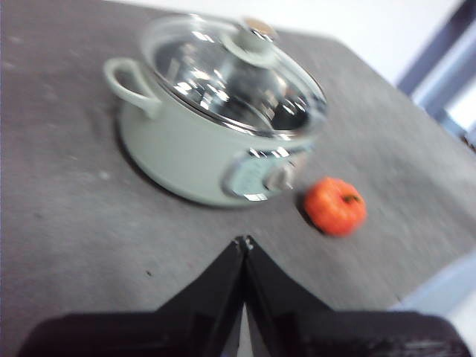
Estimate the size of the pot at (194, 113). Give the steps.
Actual span ≈ 24.2 cm
Edge pixels: (147, 27), (283, 190)
Span in pixels = √((283 − 147)² + (190 − 27)²) = 212 px
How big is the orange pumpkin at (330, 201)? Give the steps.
Actual span ≈ 7.9 cm
Edge pixels: (317, 183), (352, 230)
Span in pixels = √((352 − 317)² + (230 − 183)²) = 59 px
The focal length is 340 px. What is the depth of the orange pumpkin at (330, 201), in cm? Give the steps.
Distance from the camera = focal length × actual span / span in pixels = 340 × 7.9 / 59 = 45.5 cm
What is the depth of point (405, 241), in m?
0.527
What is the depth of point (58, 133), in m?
0.421
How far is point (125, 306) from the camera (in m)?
0.313
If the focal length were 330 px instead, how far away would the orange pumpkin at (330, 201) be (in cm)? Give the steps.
Distance from the camera = focal length × actual span / span in pixels = 330 × 7.9 / 59 = 44.2 cm
